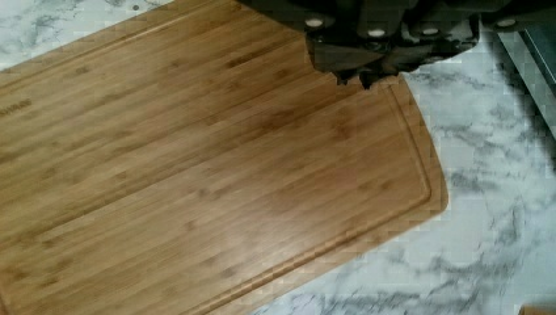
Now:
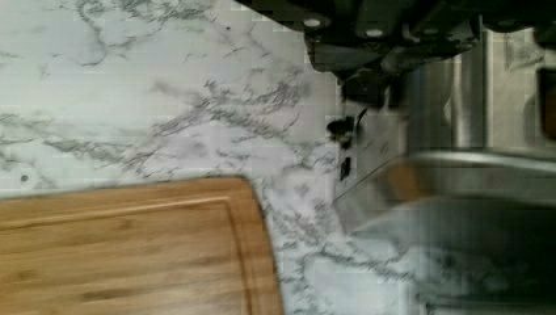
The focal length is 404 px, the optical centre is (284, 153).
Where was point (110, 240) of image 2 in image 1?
[231, 21]
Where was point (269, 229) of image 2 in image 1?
out of view
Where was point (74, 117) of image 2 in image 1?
out of view
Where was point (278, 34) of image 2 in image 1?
out of view
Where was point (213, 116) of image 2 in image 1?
out of view
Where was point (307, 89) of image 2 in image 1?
out of view
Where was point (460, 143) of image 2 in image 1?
out of view
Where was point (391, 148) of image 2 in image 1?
out of view
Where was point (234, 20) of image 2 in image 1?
out of view
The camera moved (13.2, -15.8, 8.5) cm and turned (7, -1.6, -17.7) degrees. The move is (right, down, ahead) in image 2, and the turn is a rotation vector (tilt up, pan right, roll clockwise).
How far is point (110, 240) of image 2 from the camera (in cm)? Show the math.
Same point in image 1: (231, 21)
Lens distortion: small
With the camera's turn undone = (231, 21) rotated by (-7, 1.6, 17.7) degrees = (278, 66)
Disparity in y = 66 - 240 = -174 px
Pixels from centre = 66 - 153 = -87 px
Depth = (focal length * move down - pixels from centre * move ahead) / disparity = (404 * (-15.8) - (-87) * 8.5) / (-174) = (-6383.2 - (-739.5)) / (-174) = -5643.7 / (-174) = 32.4 cm
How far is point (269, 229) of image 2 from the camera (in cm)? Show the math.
Same point in image 1: out of view, so can't triangulate
Depth ≈ 35.7 cm
